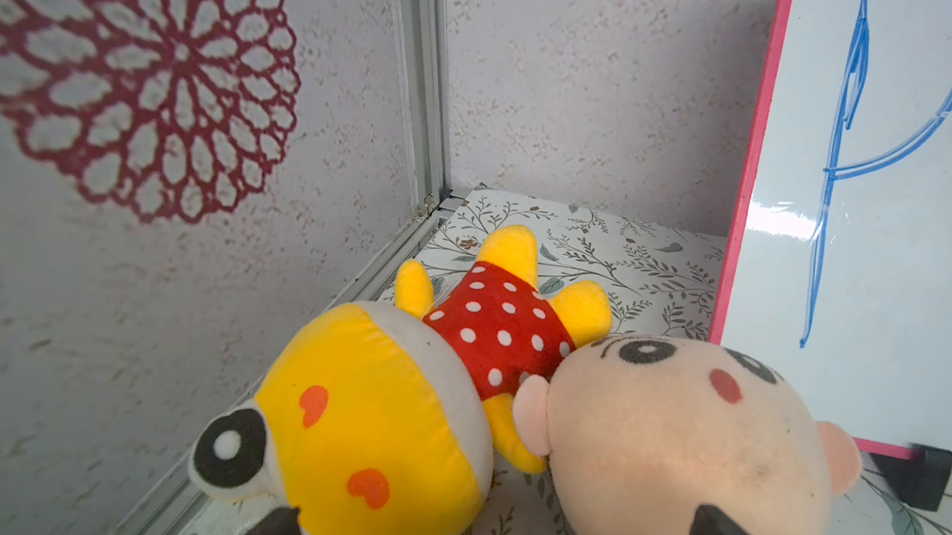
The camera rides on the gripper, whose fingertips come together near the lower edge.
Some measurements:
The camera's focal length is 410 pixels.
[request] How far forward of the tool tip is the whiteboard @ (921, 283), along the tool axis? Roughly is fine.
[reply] roughly 0.13 m
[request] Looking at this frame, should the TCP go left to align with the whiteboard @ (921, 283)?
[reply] no
